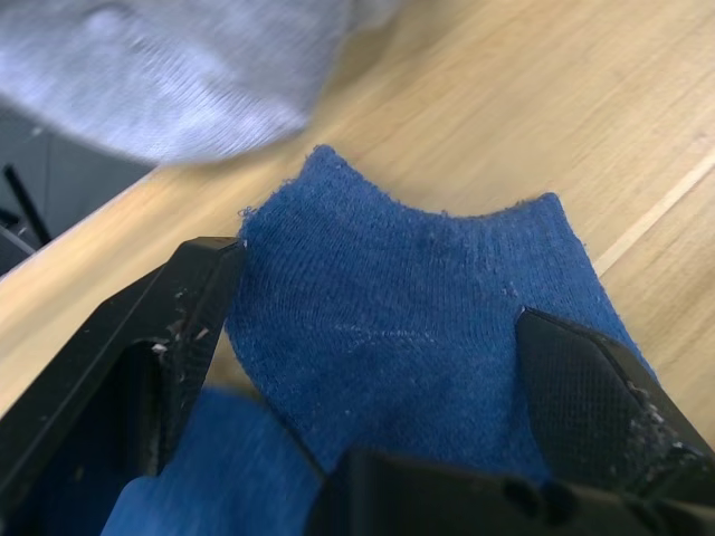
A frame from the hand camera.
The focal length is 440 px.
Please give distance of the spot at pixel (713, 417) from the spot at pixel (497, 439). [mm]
53
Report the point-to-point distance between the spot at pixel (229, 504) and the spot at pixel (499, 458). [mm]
57
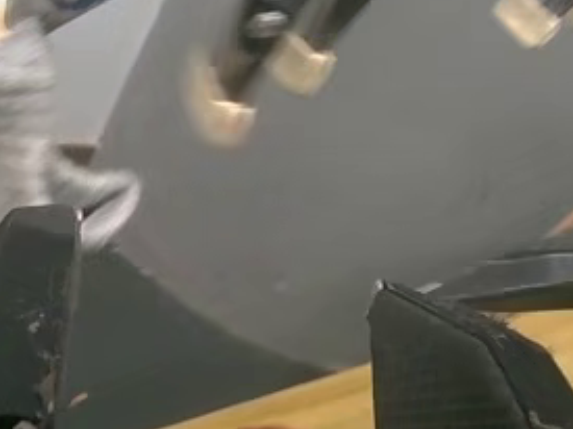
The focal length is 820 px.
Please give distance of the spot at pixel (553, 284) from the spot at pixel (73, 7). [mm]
115
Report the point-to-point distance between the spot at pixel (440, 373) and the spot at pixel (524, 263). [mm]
104
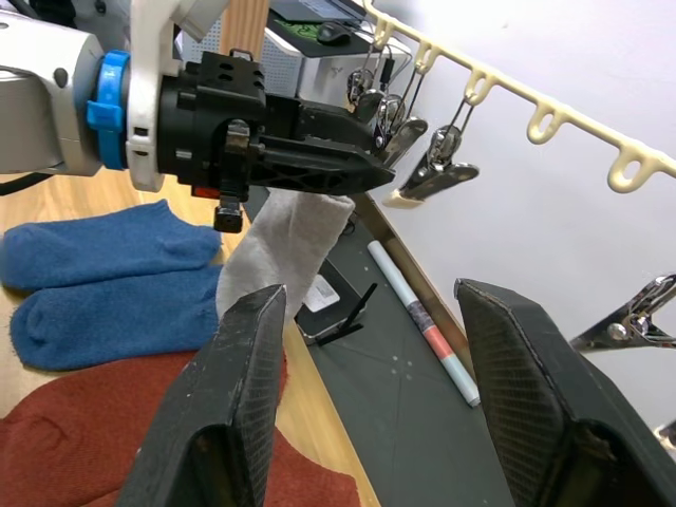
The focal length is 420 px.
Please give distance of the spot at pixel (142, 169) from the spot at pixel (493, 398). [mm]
166
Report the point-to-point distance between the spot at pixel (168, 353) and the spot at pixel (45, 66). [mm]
213
